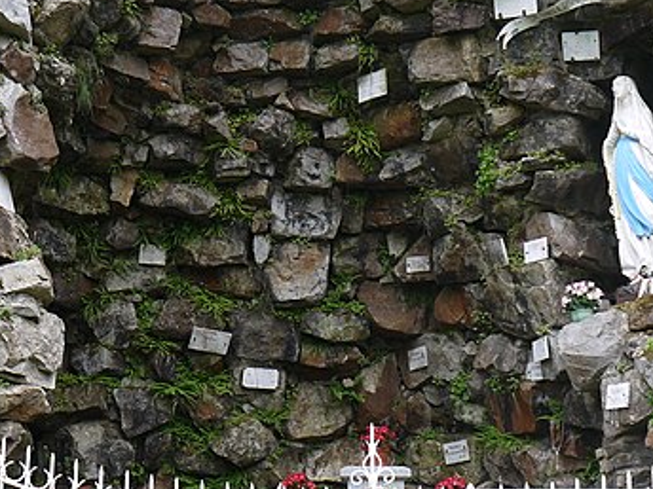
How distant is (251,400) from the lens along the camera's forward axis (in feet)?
36.4

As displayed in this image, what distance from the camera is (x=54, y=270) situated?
10.6 m

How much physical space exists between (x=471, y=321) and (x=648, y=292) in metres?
2.27

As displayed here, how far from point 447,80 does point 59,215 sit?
357cm

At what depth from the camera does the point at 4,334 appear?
7669mm

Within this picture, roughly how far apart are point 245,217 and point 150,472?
2501 mm

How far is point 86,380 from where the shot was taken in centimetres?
1057

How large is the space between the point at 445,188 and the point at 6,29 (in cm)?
410

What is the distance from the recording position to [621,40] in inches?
405

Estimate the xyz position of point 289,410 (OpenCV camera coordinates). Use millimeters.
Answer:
(-335, 1507, 11068)

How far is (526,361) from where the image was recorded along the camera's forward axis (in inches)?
399

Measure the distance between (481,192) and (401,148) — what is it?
110 centimetres

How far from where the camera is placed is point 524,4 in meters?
10.4

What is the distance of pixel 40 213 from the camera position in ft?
34.4

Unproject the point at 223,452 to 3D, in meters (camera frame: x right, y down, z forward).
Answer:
(-0.91, 1.83, 10.74)

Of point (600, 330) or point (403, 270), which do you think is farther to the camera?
point (403, 270)

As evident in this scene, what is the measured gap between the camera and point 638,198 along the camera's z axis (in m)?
9.10

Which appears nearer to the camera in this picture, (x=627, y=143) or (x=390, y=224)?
(x=627, y=143)

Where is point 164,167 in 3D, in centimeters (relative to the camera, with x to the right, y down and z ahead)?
(-149, -71, 1125)

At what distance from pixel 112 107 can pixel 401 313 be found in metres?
3.18
